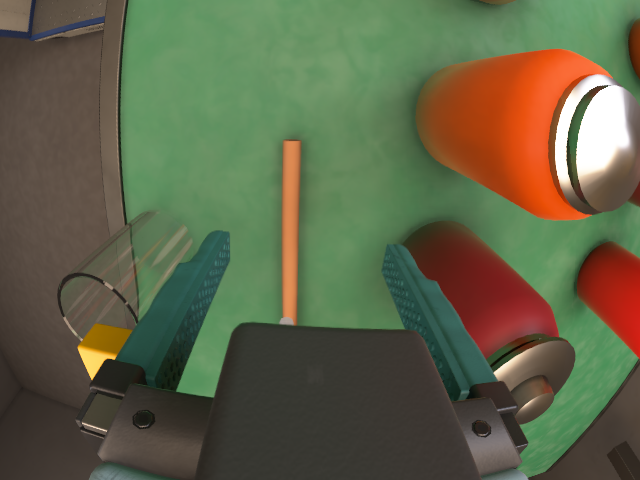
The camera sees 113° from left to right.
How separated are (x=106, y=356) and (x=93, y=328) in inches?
1.22

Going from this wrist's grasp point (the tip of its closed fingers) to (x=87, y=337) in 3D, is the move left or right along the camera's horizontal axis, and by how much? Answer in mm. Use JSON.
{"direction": "left", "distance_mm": 153}

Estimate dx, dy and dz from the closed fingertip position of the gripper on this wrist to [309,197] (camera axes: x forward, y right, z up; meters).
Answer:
(0.130, -0.003, 0.046)

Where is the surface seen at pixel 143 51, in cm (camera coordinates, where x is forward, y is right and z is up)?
(23.3, -16.2, 17.3)

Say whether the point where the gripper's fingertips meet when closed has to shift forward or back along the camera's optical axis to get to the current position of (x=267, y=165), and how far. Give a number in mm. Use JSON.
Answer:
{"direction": "forward", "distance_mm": 116}

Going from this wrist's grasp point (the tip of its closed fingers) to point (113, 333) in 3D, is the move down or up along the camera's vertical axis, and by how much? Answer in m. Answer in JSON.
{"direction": "down", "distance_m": 0.058}

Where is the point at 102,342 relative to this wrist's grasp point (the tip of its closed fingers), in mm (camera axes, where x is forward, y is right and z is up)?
(8, -139, -62)

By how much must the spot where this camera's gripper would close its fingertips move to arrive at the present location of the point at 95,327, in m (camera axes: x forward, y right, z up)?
(0.019, -0.153, -0.056)

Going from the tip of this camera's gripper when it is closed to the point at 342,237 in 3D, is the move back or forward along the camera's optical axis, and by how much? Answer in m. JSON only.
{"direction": "forward", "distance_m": 0.148}

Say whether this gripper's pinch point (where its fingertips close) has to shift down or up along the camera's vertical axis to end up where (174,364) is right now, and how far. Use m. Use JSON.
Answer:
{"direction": "down", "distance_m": 0.030}

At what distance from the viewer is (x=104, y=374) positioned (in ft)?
0.21

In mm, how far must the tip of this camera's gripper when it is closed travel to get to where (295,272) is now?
149

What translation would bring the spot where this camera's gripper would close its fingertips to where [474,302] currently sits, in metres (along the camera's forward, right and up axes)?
(0.022, 0.106, -0.034)

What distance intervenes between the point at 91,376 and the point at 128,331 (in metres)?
0.05

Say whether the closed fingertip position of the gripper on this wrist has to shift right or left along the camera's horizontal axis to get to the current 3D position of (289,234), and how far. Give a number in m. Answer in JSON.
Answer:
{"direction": "left", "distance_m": 0.021}

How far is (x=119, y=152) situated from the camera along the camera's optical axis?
26.7 centimetres

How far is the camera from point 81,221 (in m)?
1.09

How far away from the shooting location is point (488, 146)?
0.500 feet

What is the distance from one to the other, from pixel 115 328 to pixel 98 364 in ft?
0.10

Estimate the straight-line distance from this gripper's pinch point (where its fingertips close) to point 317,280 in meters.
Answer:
0.17
